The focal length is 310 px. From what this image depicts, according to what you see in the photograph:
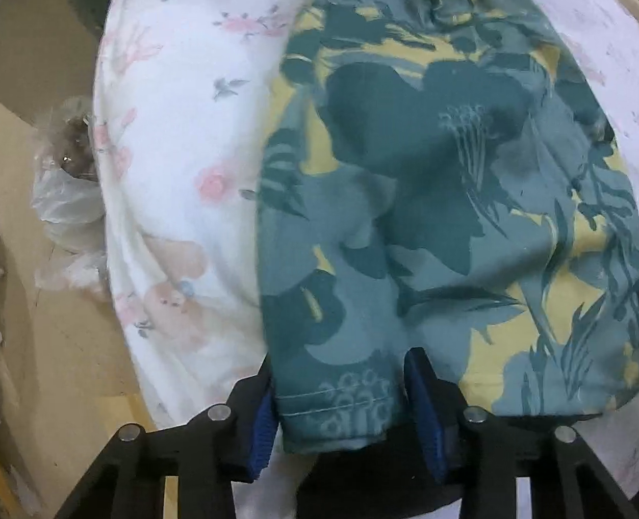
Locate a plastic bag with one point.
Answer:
(69,203)

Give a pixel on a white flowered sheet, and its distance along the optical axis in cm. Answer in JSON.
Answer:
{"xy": [176, 126], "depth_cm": 16.0}

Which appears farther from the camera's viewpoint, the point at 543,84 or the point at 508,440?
the point at 543,84

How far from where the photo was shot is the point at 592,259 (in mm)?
114

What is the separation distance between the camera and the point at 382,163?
12.1cm

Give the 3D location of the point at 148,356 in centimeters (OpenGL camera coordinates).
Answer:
(-9.2, -5.0, -14.5)

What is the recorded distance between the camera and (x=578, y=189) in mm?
121

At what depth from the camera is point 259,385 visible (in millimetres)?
89

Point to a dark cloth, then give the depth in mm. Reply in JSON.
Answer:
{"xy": [375, 498], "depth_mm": 100}

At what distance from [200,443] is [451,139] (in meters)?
0.142

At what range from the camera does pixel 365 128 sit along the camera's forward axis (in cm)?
12.3

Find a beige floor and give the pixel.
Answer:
(39, 305)

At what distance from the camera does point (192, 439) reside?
6.5 centimetres

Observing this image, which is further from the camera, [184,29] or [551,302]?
[184,29]

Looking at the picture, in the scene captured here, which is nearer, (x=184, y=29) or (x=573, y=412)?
(x=573, y=412)

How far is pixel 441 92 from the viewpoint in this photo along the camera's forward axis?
0.125 m

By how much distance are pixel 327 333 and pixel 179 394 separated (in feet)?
0.306

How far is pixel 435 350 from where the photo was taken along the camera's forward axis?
0.362ft

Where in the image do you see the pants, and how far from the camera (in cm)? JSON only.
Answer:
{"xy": [446, 203], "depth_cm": 12.0}

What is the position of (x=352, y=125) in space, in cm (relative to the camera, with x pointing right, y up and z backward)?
(1.3, 5.7, -12.5)

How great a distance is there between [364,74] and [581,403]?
19.7 cm

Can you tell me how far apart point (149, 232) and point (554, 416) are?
221mm
